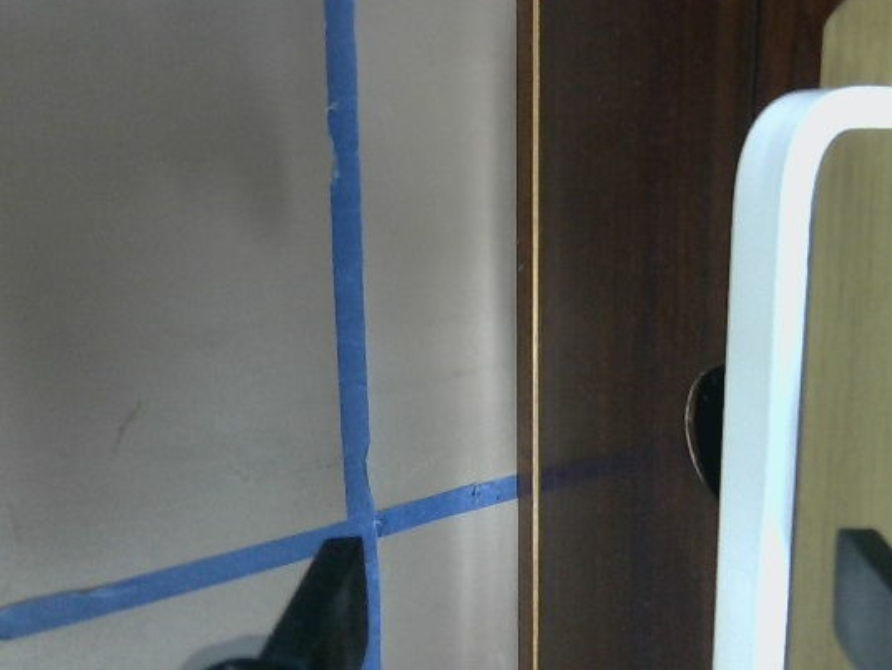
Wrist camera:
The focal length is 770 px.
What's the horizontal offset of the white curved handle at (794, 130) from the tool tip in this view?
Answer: Right by 32 mm.
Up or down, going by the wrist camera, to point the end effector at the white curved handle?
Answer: Up.
